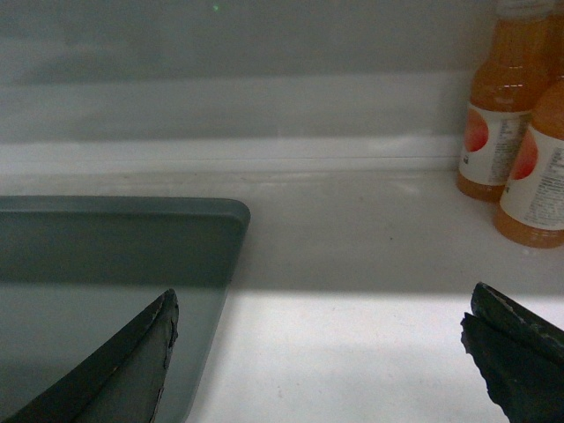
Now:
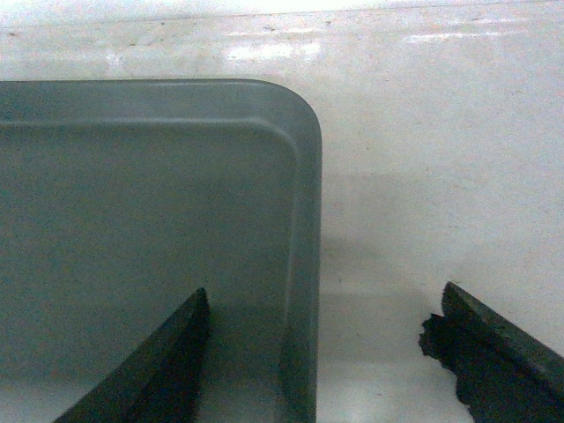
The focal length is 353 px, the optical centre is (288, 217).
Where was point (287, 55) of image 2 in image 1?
[248, 189]
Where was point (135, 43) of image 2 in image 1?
[182, 182]
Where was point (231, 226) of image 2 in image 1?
[216, 247]
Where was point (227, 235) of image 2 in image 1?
[214, 249]
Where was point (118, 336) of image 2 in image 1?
[175, 276]
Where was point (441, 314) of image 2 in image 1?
on the gripper
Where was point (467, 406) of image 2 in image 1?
on the gripper
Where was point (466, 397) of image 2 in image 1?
on the gripper
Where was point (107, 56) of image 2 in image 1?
[169, 187]
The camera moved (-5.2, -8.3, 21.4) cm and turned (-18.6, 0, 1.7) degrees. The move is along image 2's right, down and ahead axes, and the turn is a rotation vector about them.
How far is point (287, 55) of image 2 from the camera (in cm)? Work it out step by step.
Match in image 1: (248, 189)
Lens distortion: small
Corrected for the turn = (248, 189) rotated by (18.6, 0, -1.7) degrees = (242, 68)
Shift in x = 242 - 287 = -45 px
Pixels from centre = 242 - 288 = -46 px
Depth = (focal length × move right - pixels from centre × move ahead) / shift = (353 × (-5.2) - (-46) × 21.4) / (-45) = (-1835.6 - (-984.4)) / (-45) = -851.2 / (-45) = 18.9 cm
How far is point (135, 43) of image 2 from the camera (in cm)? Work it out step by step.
Match in image 1: (182, 182)
Lens distortion: small
Corrected for the turn = (182, 182) rotated by (18.6, 0, -1.7) degrees = (170, 62)
Shift in x = 170 - 135 = 35 px
Pixels from centre = 170 - 288 = -118 px
Depth = (focal length × move right - pixels from centre × move ahead) / shift = (353 × (-5.2) - (-118) × 21.4) / 35 = (-1835.6 - (-2525.2)) / 35 = 689.6 / 35 = 19.7 cm
